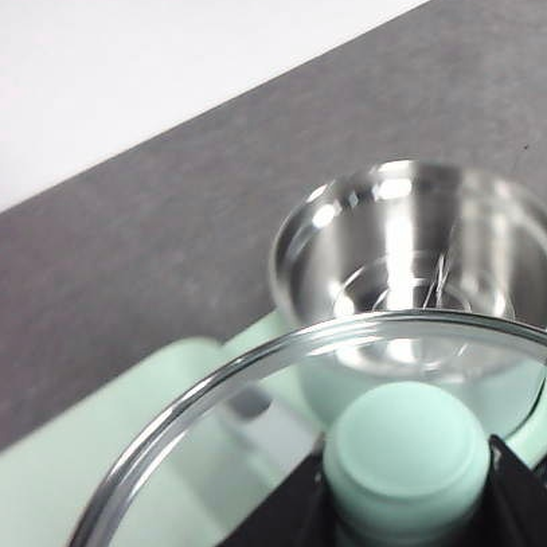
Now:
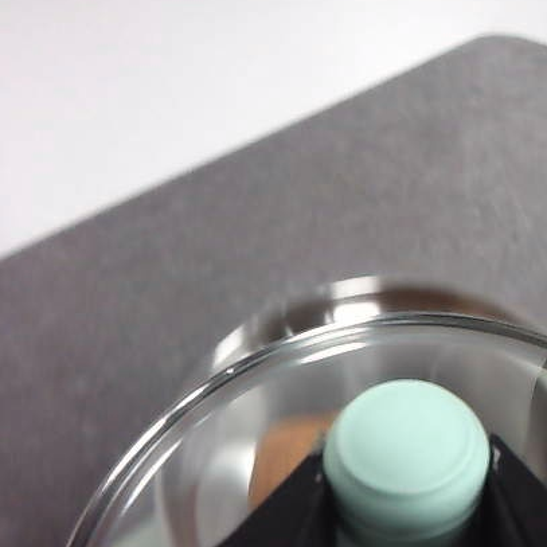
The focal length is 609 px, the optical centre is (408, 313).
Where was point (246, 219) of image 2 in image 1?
[297, 132]
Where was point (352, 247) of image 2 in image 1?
[387, 155]
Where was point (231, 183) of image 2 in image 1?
[283, 102]
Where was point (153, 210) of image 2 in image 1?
[220, 125]
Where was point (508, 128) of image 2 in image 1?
[526, 51]
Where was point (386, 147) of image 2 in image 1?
[416, 69]
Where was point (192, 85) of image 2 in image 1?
[249, 14]
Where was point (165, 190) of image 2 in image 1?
[228, 108]
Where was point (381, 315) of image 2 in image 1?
[415, 165]
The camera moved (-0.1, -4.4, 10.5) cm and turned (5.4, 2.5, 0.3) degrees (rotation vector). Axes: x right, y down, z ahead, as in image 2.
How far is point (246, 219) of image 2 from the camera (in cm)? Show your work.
In image 1: (297, 132)
Lens distortion: small
Corrected for the turn = (297, 132) rotated by (-5.4, -2.5, -0.3) degrees = (271, 192)
Parallax in y = 192 - 219 = -27 px
Pixels from centre = 192 - 313 = -121 px
Depth = (focal length · move down - pixels from centre · move ahead) / parallax = (609 · (-4.4) - (-121) · 10.5) / (-27) = (-2679.6 - (-1270.5)) / (-27) = -1409.1 / (-27) = 52.2 cm
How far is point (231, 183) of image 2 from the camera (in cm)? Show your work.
In image 1: (283, 102)
Lens distortion: small
Corrected for the turn = (283, 102) rotated by (-5.4, -2.5, -0.3) degrees = (258, 163)
Parallax in x = 258 - 231 = 27 px
Pixels from centre = 258 - 408 = -150 px
Depth = (focal length · move right - pixels from centre · move ahead) / parallax = (609 · (-0.1) - (-150) · 10.5) / 27 = (-60.9 - (-1575)) / 27 = 1514.1 / 27 = 56.1 cm
